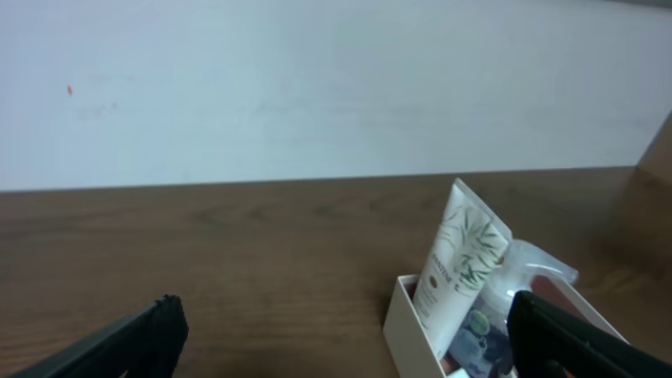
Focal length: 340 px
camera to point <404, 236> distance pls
55.9 cm
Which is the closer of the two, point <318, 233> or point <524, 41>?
point <318, 233>
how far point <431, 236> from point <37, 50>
63.4 cm
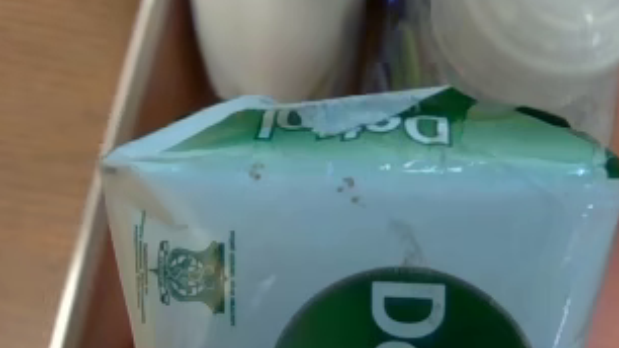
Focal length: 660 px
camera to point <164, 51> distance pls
16.6 cm
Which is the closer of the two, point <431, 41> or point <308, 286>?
point <308, 286>
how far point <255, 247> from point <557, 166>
3.1 cm
